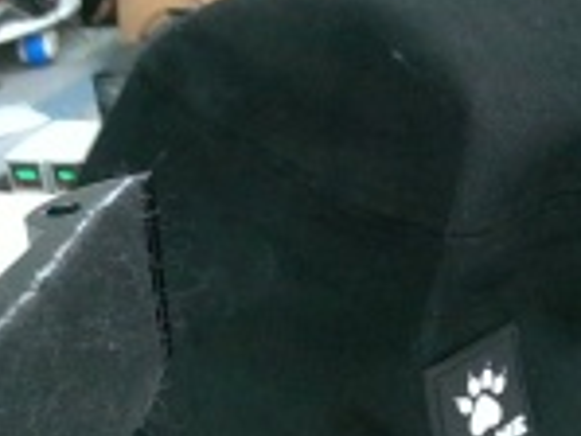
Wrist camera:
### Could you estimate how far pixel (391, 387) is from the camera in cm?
19.5

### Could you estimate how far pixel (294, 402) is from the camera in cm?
21.7

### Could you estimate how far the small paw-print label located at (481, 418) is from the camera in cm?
19.0

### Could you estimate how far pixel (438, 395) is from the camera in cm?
18.4

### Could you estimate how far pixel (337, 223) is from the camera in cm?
22.2

